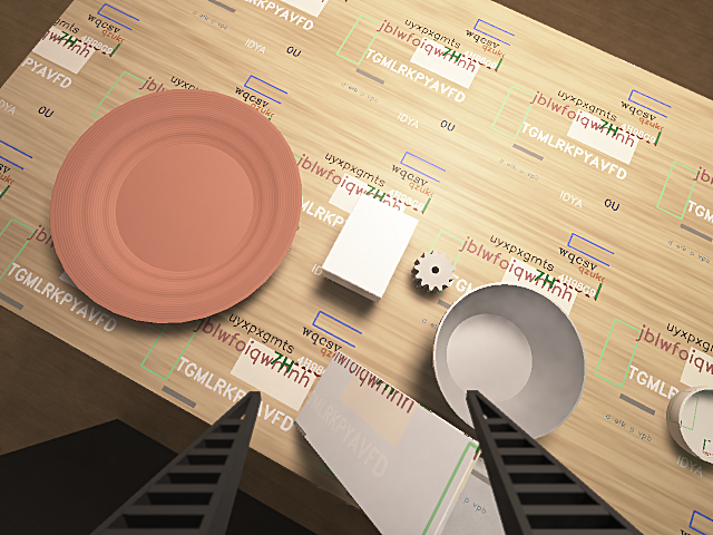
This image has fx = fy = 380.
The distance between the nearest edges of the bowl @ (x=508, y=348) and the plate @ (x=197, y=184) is 140 millimeters.
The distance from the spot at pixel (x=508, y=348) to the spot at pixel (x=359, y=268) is 148 millimeters.
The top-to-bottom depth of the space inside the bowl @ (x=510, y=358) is 42 millimeters.
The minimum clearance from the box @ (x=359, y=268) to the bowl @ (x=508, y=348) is 50 millimeters.
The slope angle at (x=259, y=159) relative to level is 20 degrees.
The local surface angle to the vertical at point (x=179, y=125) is 70 degrees.
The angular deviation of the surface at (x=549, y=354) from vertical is 33 degrees.
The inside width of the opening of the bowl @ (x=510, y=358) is 113 millimeters.
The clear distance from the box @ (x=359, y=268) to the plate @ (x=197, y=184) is 35 millimeters.
